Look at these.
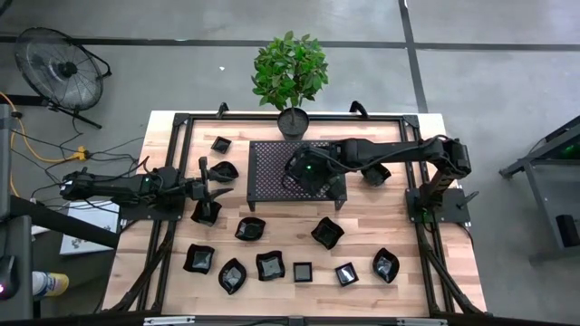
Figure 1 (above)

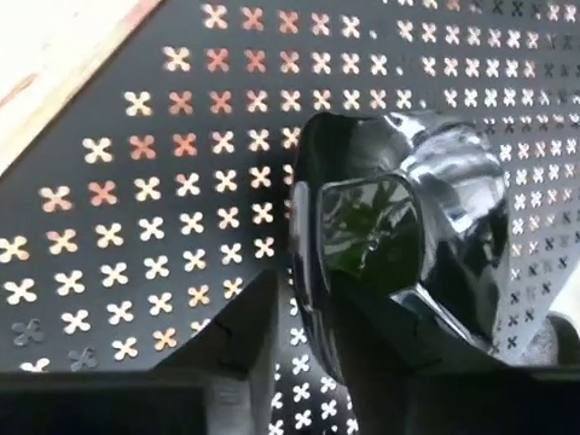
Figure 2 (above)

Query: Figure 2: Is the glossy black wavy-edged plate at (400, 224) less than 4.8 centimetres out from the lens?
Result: No
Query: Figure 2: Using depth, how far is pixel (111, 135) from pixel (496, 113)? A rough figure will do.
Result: 15 centimetres
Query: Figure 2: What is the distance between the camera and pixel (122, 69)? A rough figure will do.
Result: 10 centimetres
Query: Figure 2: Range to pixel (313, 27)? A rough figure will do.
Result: 12 centimetres
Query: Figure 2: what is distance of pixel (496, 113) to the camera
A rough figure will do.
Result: 16 centimetres
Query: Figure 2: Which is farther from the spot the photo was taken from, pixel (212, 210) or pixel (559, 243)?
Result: Pixel (559, 243)
